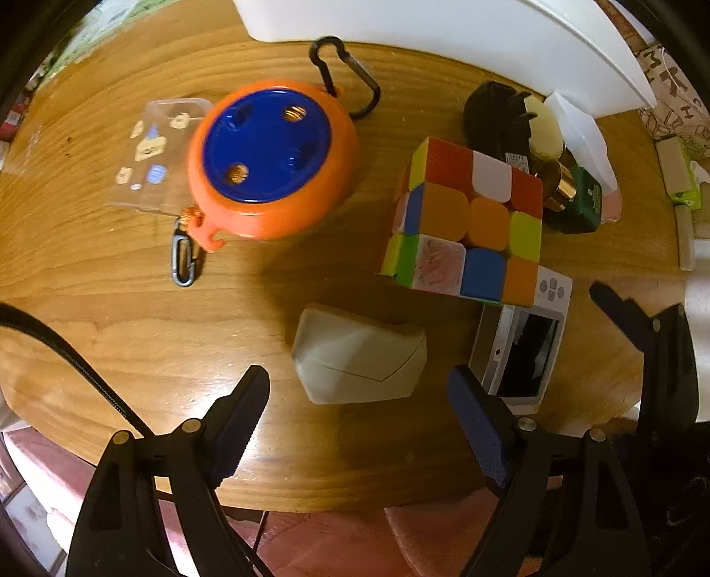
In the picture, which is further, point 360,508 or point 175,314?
point 360,508

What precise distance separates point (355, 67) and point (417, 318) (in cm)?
16.1

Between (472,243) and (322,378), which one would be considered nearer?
(472,243)

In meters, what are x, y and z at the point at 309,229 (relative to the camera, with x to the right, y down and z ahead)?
(-0.024, -0.034, 0.135)

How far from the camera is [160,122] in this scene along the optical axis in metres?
0.12

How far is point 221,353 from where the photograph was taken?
13.6cm

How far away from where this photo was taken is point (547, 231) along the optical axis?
15.4cm

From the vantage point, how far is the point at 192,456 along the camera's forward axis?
0.05 m

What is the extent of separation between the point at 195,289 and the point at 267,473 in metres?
0.13

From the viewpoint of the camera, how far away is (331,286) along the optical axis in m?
0.14

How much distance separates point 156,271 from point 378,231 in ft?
0.42

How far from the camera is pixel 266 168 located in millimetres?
87

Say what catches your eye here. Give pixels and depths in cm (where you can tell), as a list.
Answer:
- clear sticker-covered sleeve (155, 147)
- wooden table (133, 320): 12.7 cm
- puzzle cube (466, 222): 8.6 cm
- black carabiner (346, 71): 12.6 cm
- pale faceted case (360, 353): 12.0 cm

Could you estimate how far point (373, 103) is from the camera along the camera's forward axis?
0.13m

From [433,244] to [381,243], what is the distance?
0.188 feet

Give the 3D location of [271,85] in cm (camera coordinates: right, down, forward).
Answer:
(-3.5, -8.7, 8.3)

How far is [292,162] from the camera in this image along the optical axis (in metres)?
0.09

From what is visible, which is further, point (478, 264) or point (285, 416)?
point (285, 416)
